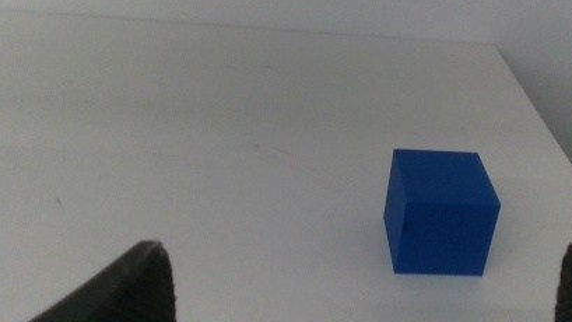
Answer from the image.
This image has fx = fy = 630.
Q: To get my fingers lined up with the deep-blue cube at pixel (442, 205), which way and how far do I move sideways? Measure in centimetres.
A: 4.9 centimeters right.
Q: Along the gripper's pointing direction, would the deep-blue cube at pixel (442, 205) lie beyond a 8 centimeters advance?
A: Yes.
